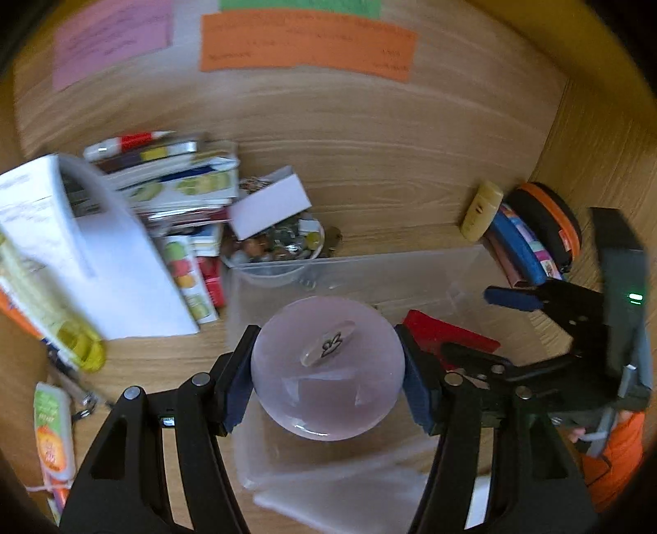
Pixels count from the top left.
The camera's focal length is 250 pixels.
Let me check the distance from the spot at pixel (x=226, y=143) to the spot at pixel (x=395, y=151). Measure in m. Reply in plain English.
The distance is about 0.191 m.
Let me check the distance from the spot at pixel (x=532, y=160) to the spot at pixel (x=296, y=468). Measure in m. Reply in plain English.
The distance is about 0.554 m.
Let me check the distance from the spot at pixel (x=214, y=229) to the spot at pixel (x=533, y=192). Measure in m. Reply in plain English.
The distance is about 0.448 m.
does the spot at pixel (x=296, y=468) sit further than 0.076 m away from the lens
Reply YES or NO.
YES.
